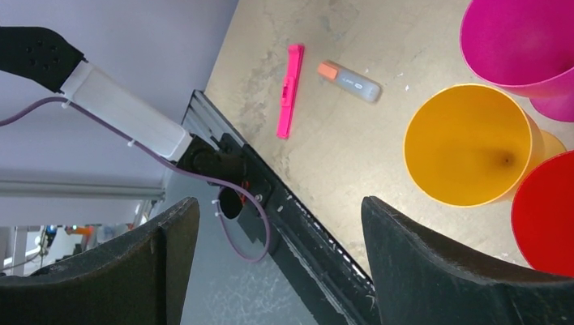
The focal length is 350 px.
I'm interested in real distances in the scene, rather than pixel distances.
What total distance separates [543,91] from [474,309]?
211mm

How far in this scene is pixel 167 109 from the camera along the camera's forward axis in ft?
2.812

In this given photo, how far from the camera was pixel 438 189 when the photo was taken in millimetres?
259

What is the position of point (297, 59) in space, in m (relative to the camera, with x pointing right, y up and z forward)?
(0.017, 0.173, 0.594)

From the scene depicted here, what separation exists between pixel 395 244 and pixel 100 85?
47.8 centimetres

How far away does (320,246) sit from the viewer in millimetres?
528

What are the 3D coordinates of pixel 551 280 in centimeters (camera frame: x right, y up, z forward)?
(4.6, -2.1, 6.1)

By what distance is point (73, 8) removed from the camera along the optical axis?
25.09 inches

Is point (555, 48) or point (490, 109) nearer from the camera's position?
point (490, 109)

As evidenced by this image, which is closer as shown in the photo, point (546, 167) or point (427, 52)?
point (546, 167)

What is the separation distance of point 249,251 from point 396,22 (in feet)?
1.479

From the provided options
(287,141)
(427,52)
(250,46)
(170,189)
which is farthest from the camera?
(170,189)

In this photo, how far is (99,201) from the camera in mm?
900

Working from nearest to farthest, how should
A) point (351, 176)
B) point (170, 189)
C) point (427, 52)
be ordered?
point (427, 52), point (351, 176), point (170, 189)

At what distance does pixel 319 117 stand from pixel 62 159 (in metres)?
0.613

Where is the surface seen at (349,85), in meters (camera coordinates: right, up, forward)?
(0.088, 0.110, 0.503)

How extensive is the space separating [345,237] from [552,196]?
30.9 cm

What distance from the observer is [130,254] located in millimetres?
84

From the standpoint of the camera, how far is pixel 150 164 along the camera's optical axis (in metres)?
0.926

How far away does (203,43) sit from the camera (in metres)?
0.805

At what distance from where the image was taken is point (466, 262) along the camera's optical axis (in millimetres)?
77

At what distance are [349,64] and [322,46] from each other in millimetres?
69

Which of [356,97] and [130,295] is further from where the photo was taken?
[356,97]
